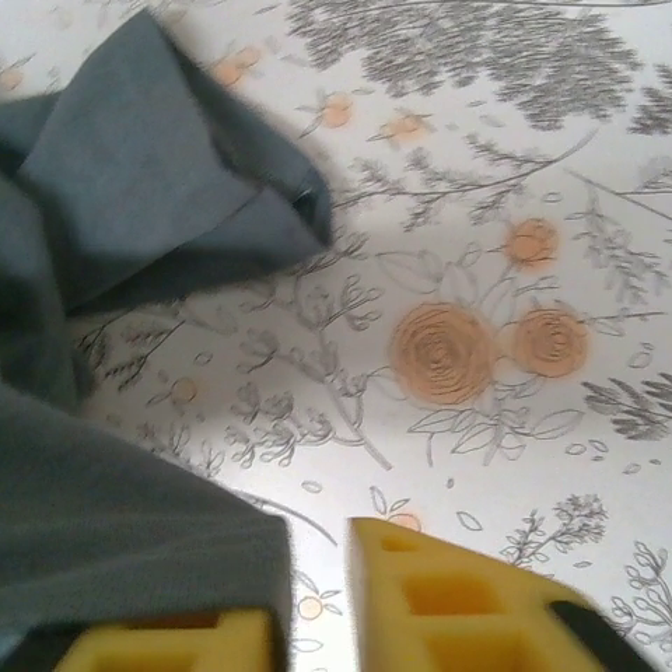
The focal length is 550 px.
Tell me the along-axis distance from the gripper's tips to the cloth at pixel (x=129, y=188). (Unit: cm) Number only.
12.1

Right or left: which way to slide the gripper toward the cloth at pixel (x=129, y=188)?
left

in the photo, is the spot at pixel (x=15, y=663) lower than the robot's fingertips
yes

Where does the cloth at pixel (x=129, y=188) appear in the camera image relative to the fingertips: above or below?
above

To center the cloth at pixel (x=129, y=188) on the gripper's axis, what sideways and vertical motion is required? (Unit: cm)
left: 6.3, up: 3.9

